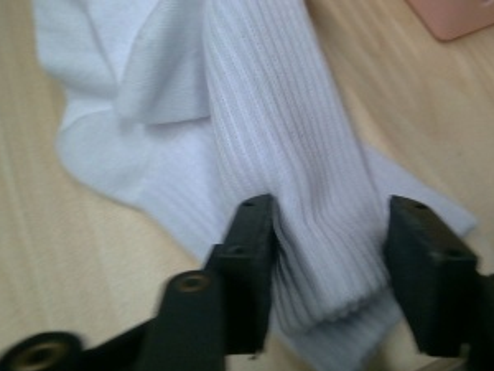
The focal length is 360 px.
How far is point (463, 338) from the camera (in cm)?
7.1
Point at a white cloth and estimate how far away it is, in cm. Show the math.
Pixel: (172, 119)
Endpoints: (166, 227), (316, 41)
Size in the image = √((316 - 166)² + (227 - 41)²) = 239 px
Physical size ≈ 8.1 cm
Distance from the camera = focal length × physical size / size in the image = 360 × 8.1 / 239 = 12.2 cm
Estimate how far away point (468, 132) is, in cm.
13.6
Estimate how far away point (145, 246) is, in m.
0.127
